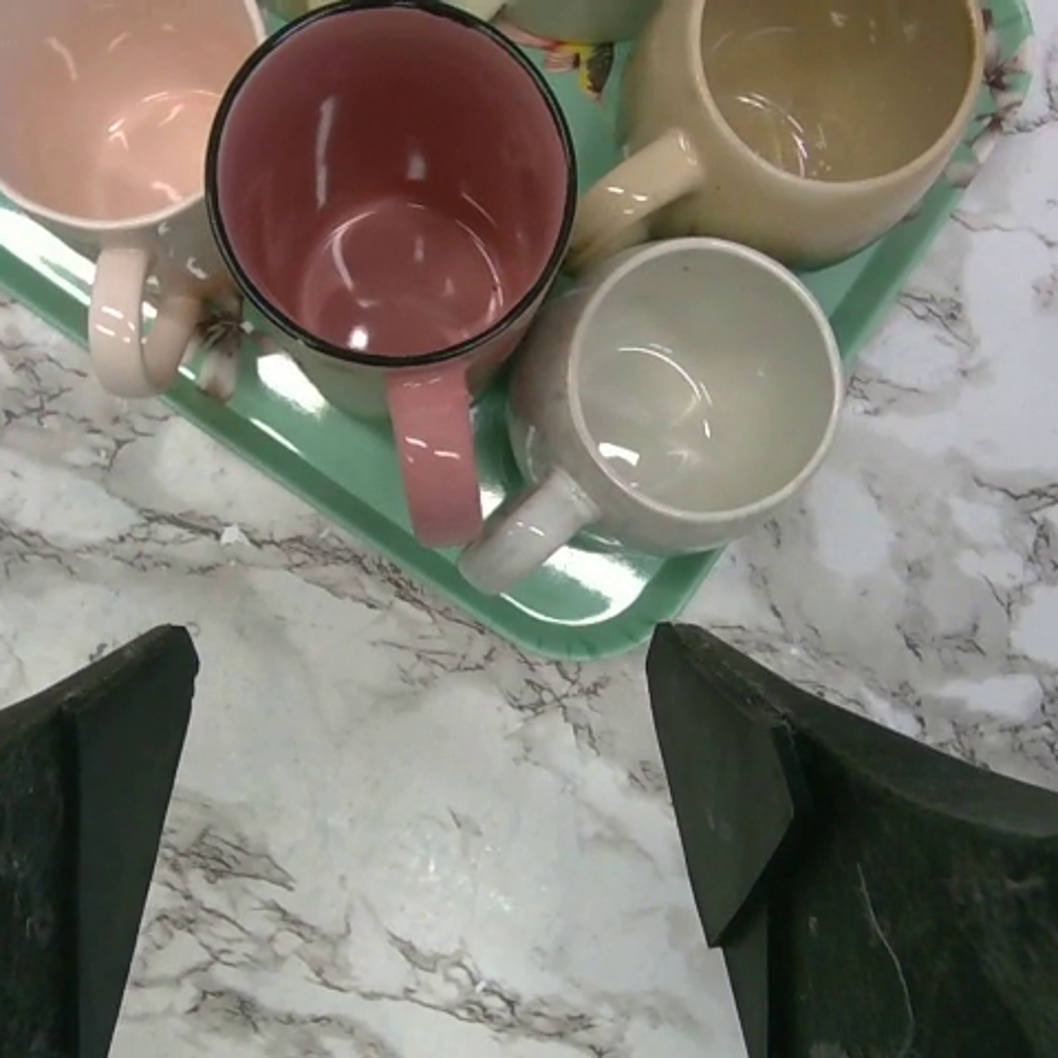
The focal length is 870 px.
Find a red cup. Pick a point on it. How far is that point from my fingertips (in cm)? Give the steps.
Where the fingertips would meet: at (420, 639), depth ~ 14.9 cm
Red cup: at (375, 115), depth ~ 23.0 cm
Forward = object depth - fingertip depth = 23.0 - 14.9 = 8.1 cm
Right of the fingertips ~ -1.6 cm
Down from the fingertips ~ -12.9 cm
Straight-line distance = sqrt(forward**2 + right**2 + down**2) = sqrt(8.1**2 + (-1.6)**2 + (-12.9)**2) = 15.3 cm
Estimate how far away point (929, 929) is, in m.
0.064
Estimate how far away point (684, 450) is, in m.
0.318
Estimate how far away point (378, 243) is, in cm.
28.6
